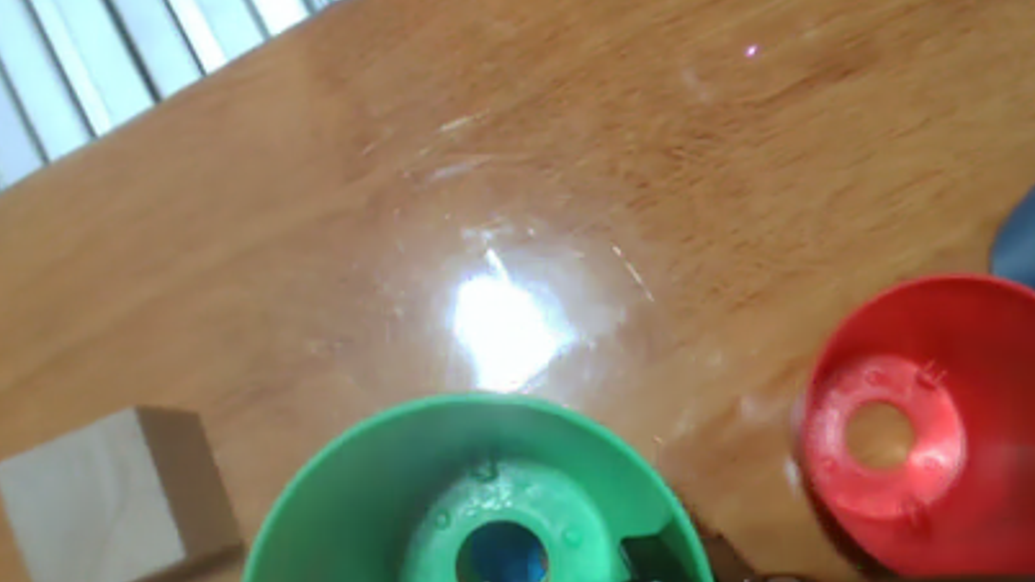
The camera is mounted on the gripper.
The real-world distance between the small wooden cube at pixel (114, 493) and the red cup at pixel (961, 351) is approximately twenty-six centimetres.
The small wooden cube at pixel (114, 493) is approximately six centimetres in width.
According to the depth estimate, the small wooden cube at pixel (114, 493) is thirty-five centimetres from the camera.
